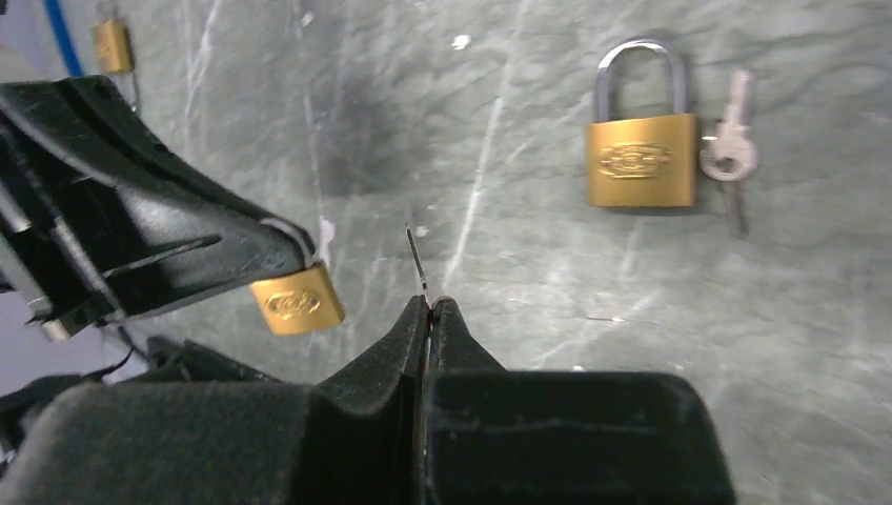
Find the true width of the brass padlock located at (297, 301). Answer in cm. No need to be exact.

Around 4 centimeters

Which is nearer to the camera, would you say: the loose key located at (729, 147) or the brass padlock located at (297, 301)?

The loose key

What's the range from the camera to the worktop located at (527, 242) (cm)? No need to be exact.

Around 21 centimeters

